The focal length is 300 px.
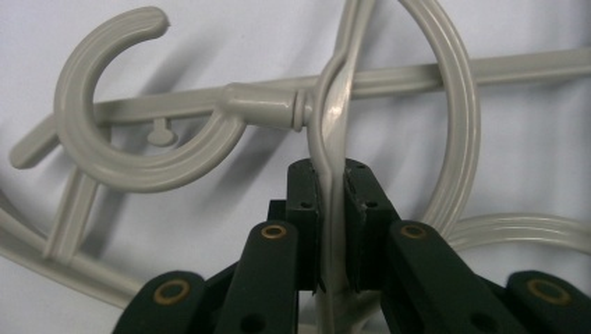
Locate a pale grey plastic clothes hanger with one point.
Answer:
(332, 139)

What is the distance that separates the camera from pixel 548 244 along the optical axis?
91 mm

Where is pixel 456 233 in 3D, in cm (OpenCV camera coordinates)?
(4.8, 2.0, 8.9)

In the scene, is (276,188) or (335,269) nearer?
(335,269)

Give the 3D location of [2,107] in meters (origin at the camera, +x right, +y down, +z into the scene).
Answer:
(-0.130, -0.026, 0.133)

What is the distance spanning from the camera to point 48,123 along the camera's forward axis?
11.0 centimetres

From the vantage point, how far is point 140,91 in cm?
12.9

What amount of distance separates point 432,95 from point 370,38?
0.113ft

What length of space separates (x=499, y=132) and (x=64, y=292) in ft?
0.59

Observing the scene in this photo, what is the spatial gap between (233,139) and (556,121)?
119 millimetres

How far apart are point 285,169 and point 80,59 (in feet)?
0.24

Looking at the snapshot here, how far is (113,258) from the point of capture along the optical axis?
0.12 metres

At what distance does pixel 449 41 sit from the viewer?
84 millimetres

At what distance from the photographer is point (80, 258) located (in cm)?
10.8

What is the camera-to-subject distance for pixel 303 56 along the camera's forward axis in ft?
0.41

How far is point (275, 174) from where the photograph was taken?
11.8 cm

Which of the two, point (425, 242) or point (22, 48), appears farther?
point (22, 48)

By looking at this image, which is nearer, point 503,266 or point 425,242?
point 425,242
